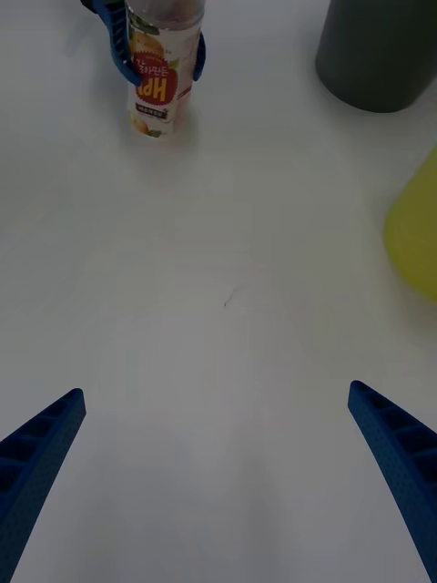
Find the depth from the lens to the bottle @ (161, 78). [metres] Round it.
0.33 metres
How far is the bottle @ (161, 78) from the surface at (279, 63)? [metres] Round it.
0.24 metres
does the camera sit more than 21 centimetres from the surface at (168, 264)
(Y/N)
Y
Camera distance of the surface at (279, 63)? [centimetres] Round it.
49 centimetres
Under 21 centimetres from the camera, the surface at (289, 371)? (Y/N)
N
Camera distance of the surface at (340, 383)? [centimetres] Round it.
33 centimetres
